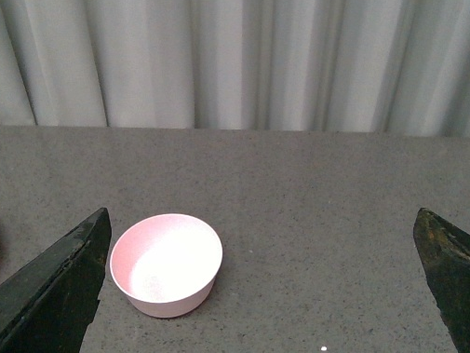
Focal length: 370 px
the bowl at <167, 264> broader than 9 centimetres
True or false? True
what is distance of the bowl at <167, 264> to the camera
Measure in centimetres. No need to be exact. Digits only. 45
